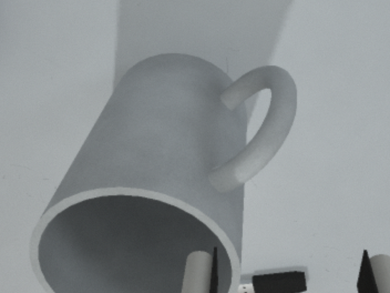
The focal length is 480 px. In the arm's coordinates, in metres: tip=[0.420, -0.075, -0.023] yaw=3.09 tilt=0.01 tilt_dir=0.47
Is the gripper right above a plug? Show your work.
Plug: pixel (273, 284)
Spot straight below the gripper: (279, 143)
Offset right in the image ≈ 0.007 m
Offset up in the image ≈ -0.162 m
Image right, in the arm's axes = (cos(yaw), sin(yaw)) = (cos(3.09), sin(3.09)) = (-0.999, 0.052)
Image up, in the arm's axes = (-sin(yaw), cos(yaw)) = (-0.052, -0.999)
Move = offset right · image right + offset up · image up = 0.007 · (-0.999, 0.052) + (-0.162) · (-0.052, -0.999) = (0.001, 0.162) m
Target = tip + move = (0.420, -0.075) + (0.001, 0.162) = (0.421, 0.087) m
Length of the move = √(0.001² + 0.162²) = 0.162 m
Lined up (within 0.02 m)? 0.162 ≥ 0.02, so no
